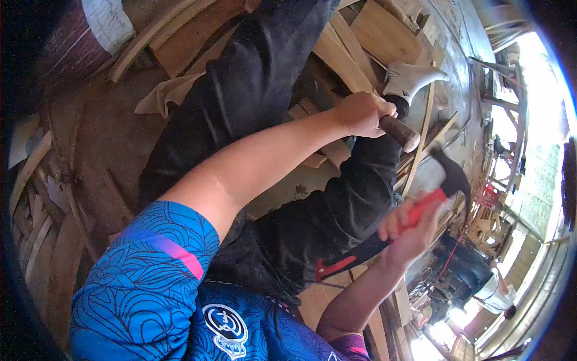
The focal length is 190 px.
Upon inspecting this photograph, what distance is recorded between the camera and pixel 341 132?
0.302m

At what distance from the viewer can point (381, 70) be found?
491 millimetres

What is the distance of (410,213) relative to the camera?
0.229 m

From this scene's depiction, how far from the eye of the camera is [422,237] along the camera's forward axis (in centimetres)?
20.3

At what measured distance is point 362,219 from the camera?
0.391 m

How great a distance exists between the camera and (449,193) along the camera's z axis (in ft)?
0.617

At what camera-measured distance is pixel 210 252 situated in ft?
0.527

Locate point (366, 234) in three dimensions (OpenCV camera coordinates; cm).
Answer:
(16.3, 11.4, 38.1)

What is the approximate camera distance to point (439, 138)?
2.625 ft

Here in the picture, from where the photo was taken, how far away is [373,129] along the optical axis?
29.2 centimetres
